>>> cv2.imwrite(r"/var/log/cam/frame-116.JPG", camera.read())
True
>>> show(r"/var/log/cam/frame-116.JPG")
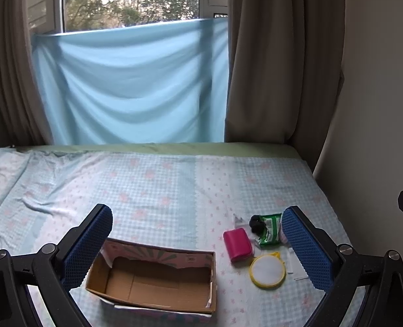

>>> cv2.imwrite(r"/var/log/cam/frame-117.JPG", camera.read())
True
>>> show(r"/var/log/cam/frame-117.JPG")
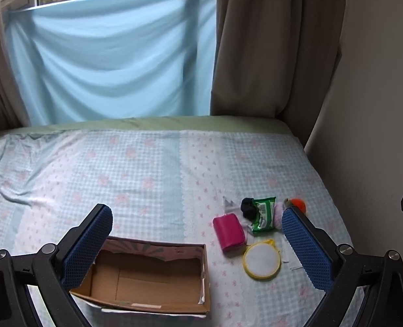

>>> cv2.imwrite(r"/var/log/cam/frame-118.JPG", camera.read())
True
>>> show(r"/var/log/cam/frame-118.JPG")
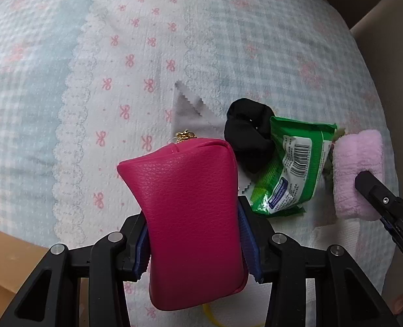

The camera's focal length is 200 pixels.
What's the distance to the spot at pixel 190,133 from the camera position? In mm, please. 199mm.
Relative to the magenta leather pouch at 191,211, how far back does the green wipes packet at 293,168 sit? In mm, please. 64mm.
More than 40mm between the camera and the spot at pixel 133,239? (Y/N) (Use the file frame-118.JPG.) Y.
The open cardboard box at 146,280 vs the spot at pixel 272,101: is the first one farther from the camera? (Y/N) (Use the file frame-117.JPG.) N.
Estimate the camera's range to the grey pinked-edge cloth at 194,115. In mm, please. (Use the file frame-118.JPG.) 202mm.
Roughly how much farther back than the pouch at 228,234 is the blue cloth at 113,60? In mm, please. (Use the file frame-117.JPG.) 354mm.
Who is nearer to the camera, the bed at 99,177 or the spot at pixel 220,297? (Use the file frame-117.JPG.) The spot at pixel 220,297.
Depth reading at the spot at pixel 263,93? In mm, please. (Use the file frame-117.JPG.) 859mm.
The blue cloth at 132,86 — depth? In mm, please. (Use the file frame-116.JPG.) 1046mm.
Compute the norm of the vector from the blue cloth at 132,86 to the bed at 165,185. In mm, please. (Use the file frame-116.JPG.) 628mm.
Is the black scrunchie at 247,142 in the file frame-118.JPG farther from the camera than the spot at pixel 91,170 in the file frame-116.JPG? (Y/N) N.
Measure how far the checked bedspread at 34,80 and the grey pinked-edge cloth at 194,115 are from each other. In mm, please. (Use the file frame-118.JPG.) 210mm.
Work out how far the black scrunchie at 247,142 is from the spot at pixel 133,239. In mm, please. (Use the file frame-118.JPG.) 130mm.
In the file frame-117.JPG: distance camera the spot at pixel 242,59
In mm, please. 757mm.
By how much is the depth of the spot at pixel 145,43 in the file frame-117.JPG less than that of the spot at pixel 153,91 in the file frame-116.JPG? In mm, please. 230mm.
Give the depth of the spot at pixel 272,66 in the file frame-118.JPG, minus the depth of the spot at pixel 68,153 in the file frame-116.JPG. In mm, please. -703mm.
